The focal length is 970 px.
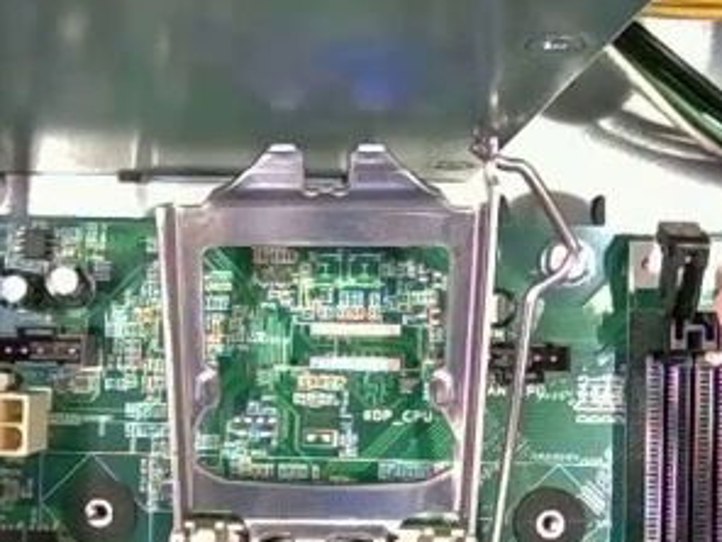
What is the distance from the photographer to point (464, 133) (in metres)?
0.137

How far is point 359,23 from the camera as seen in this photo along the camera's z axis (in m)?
0.092

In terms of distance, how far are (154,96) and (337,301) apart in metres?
0.056

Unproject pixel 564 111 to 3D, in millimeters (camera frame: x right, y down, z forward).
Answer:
(35, -28, 175)

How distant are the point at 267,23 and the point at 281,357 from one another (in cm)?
7.8

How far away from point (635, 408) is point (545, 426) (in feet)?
0.049

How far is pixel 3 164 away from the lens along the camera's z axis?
0.518ft

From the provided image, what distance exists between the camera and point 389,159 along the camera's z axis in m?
0.135

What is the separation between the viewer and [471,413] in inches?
5.79

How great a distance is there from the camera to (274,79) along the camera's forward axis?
0.110 metres

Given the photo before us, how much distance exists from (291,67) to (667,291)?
0.261 feet

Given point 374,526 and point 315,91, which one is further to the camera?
point 374,526

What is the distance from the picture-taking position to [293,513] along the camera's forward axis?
15.5 cm

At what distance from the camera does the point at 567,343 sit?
164 millimetres

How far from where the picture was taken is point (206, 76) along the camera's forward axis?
0.358 ft

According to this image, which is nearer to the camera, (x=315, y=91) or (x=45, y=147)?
(x=315, y=91)

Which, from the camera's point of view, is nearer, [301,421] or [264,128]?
[264,128]

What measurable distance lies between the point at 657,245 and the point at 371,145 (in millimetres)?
56

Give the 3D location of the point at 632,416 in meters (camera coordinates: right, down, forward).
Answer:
(0.045, 0.024, 0.163)

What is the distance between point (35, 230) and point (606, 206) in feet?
0.323

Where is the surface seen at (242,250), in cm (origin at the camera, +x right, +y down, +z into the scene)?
(-2.0, -0.3, 16.1)
